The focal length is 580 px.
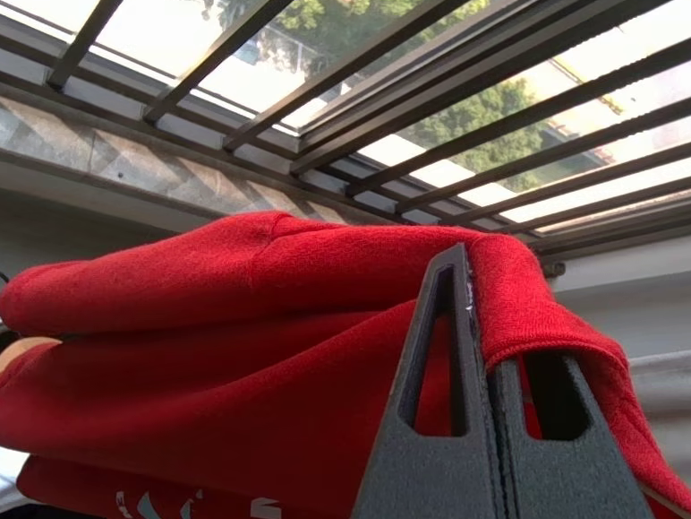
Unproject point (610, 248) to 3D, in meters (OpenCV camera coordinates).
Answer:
(0.693, -0.029, 1.445)

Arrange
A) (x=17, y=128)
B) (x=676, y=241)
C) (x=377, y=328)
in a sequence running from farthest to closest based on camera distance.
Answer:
1. (x=676, y=241)
2. (x=17, y=128)
3. (x=377, y=328)

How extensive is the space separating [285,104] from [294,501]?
75.0 centimetres

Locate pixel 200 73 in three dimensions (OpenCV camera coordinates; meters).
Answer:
(-0.187, -0.242, 0.803)

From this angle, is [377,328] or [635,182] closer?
[377,328]

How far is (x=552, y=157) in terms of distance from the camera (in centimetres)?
97.4

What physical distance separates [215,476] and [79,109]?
2.867ft

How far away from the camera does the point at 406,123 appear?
89.4 centimetres

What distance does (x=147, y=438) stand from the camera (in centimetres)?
20.2

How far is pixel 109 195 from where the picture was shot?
1.051m

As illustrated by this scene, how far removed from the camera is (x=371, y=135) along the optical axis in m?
0.954

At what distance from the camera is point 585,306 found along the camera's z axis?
1.544m

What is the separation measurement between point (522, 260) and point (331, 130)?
929 mm

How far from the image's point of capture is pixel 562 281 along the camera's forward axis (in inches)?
61.92

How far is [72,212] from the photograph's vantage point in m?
1.202

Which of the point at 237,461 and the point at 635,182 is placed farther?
the point at 635,182

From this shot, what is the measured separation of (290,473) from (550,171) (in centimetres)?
98.3

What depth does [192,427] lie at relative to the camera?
191mm

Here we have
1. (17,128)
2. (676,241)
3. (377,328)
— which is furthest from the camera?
(676,241)

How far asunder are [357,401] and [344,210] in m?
1.103

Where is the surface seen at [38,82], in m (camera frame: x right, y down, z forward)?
(-0.424, -0.246, 0.885)

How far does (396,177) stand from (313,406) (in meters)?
0.933

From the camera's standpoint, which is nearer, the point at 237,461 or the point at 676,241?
the point at 237,461
